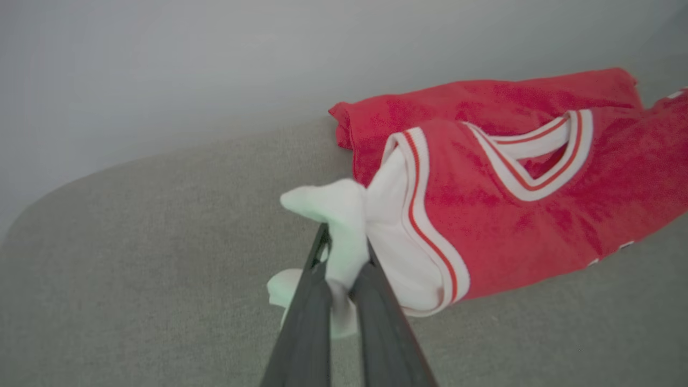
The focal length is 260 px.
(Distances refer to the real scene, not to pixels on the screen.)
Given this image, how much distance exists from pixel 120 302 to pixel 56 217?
0.140 metres

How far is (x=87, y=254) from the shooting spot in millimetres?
239

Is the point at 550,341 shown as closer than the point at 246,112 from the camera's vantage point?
Yes

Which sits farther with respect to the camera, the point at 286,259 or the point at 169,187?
the point at 169,187

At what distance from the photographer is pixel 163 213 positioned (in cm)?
24.8

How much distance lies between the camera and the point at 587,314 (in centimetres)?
18.5

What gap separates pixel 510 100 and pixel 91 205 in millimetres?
441

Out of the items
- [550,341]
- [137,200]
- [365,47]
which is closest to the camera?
[550,341]

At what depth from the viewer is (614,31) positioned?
1.143 ft

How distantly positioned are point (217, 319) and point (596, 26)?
56.2 centimetres

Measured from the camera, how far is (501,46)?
0.344 meters

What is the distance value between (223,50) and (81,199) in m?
0.223

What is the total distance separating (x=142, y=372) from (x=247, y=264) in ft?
0.361

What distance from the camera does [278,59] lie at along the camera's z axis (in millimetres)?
314

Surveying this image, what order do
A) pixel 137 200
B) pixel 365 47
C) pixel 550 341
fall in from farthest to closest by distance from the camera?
pixel 365 47 > pixel 137 200 > pixel 550 341

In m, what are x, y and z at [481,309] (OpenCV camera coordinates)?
(0.103, 0.092, 0.192)

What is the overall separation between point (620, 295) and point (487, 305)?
0.338 ft

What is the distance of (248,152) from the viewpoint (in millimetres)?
271

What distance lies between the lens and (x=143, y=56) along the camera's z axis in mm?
294

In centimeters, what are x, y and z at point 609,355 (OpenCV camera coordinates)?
(18.8, 12.0, 17.3)

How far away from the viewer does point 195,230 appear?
0.778 ft

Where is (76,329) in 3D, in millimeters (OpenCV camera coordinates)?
(-226, 122, 211)

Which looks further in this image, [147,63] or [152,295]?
[147,63]
